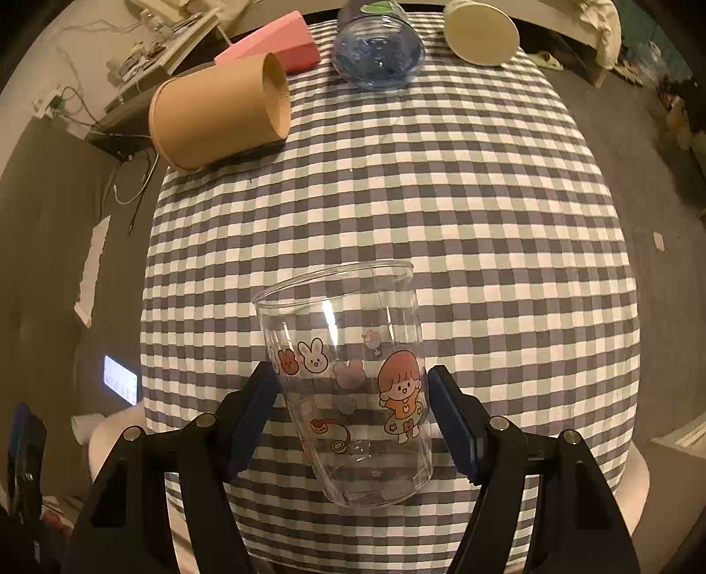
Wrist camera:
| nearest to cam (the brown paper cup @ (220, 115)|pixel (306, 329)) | pixel (306, 329) |
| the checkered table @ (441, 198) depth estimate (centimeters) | 15.0 |
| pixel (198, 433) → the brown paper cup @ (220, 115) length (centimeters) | 16.8 |
